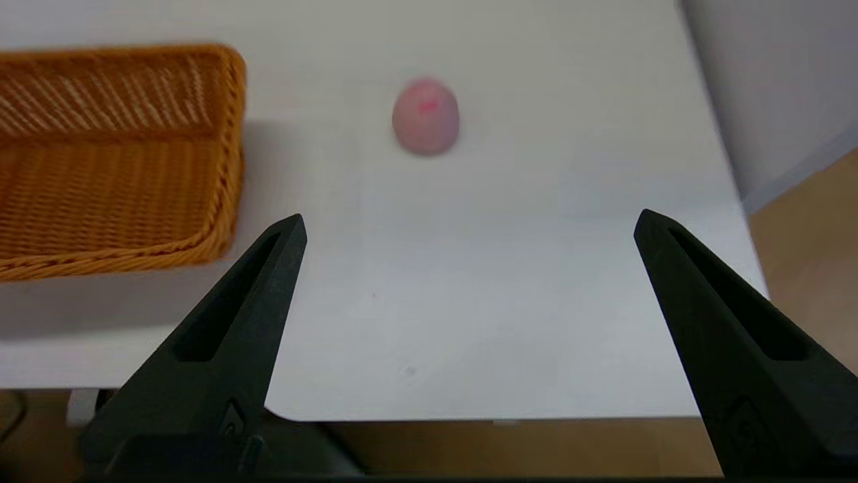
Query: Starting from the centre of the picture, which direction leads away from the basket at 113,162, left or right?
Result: right
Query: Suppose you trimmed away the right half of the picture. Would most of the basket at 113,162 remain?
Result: yes
